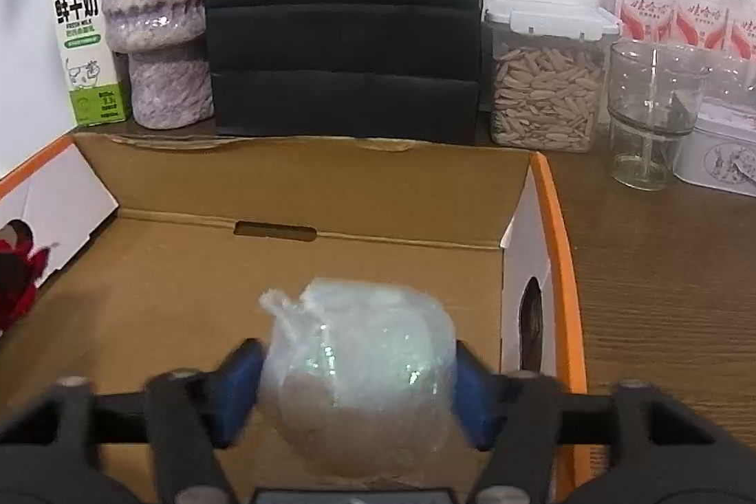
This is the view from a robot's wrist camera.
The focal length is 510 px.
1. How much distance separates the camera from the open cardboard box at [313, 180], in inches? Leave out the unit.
12.6
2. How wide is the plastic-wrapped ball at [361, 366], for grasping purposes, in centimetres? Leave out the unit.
4.6
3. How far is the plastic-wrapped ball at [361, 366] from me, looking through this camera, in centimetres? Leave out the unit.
11.9
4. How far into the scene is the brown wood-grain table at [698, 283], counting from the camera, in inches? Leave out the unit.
11.0
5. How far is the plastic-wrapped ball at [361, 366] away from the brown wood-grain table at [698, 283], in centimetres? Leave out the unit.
27.4
